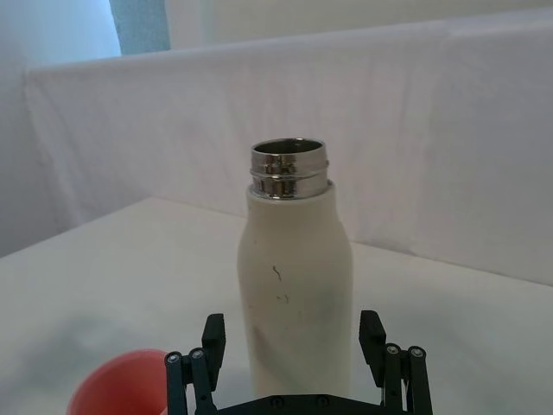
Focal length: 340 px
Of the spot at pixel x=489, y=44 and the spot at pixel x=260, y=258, the spot at pixel x=260, y=258 is lower.
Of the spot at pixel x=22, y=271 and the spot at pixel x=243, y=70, the spot at pixel x=22, y=271 is lower.
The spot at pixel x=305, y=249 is seven inches above the table.
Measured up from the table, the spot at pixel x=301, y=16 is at thirteen inches.
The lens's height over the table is ten inches.
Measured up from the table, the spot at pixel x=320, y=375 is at four inches.
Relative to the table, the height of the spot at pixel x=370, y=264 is zero inches.
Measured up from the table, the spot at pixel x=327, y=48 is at eleven inches.
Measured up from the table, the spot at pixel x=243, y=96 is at nine inches.
